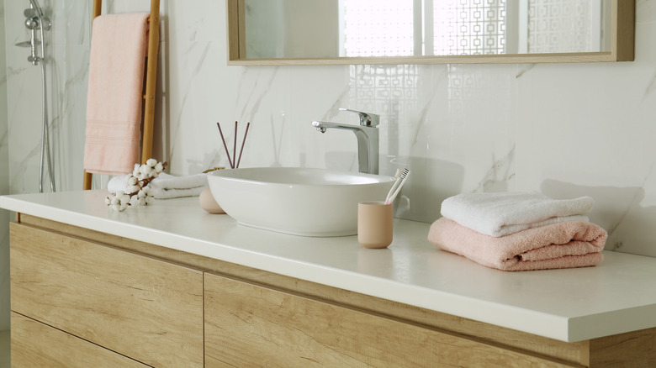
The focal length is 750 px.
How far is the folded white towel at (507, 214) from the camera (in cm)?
122.0
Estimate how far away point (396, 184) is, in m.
1.476
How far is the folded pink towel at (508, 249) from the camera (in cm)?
118.7
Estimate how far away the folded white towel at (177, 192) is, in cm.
199.0
